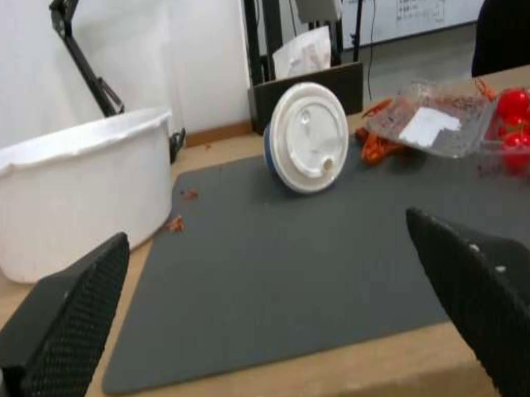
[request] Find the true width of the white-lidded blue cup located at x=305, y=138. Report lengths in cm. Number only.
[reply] 9.0
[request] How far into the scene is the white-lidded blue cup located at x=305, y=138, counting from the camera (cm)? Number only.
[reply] 35.7
